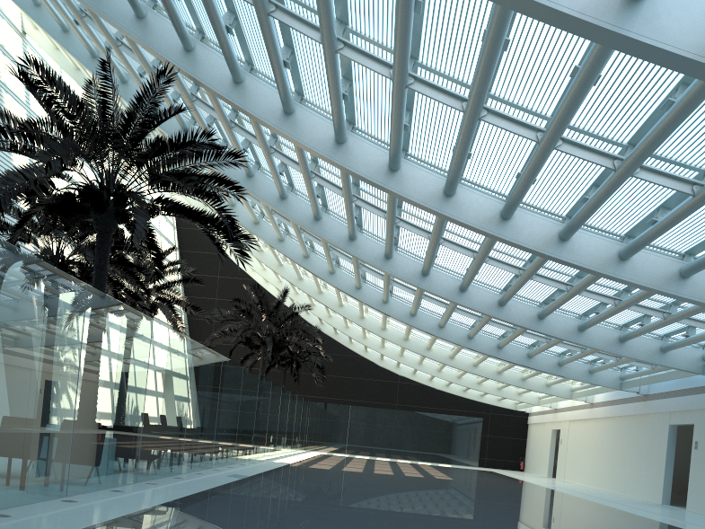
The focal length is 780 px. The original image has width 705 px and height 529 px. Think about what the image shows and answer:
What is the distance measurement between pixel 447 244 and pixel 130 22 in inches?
269

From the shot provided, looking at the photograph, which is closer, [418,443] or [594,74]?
[594,74]

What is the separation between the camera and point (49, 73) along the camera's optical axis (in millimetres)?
12894

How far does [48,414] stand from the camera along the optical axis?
8648 millimetres

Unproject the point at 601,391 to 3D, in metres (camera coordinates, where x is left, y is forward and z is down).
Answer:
(-8.30, 26.03, 4.18)

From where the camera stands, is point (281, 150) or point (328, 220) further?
point (328, 220)

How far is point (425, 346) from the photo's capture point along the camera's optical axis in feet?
100

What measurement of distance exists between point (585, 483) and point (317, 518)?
22202 mm

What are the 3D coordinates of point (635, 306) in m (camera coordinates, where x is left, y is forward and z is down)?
(-5.47, 15.48, 0.83)

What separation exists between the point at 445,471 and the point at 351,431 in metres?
10.6

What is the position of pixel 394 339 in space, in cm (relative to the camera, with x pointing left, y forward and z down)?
(-165, 3060, 287)

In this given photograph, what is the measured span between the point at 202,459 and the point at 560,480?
21261 mm

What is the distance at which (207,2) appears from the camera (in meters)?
11.0

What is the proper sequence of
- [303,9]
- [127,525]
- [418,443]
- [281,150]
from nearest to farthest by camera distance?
1. [127,525]
2. [303,9]
3. [281,150]
4. [418,443]

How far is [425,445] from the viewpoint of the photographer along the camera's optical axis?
40.7m

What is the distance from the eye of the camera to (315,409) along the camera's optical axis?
4131 cm

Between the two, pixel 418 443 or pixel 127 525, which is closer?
pixel 127 525

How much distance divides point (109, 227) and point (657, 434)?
55.1 ft

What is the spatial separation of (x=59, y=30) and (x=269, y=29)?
1169cm

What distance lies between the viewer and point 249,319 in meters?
30.6

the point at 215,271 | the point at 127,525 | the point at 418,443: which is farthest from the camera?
the point at 215,271

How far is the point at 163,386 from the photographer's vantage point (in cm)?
1330

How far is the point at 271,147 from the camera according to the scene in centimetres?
1637
